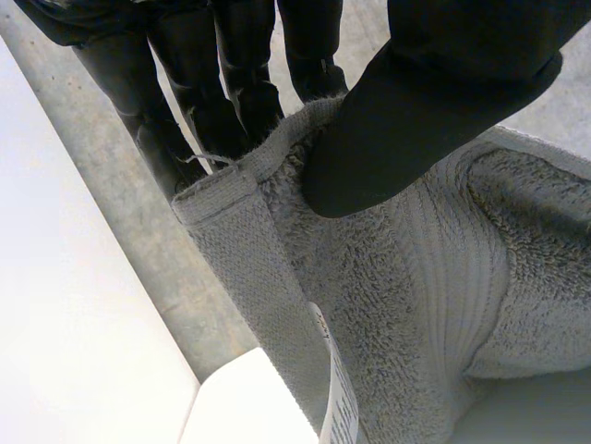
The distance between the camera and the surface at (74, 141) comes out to 24.0 inches.
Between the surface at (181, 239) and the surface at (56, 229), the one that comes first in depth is the surface at (56, 229).
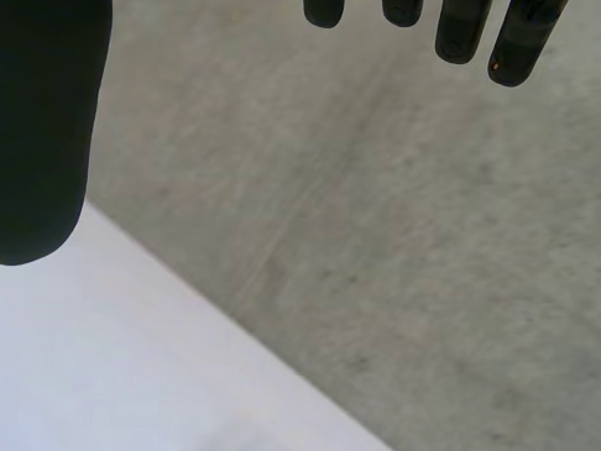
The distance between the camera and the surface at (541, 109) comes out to 24.6 inches.
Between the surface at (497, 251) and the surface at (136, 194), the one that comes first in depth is the surface at (497, 251).
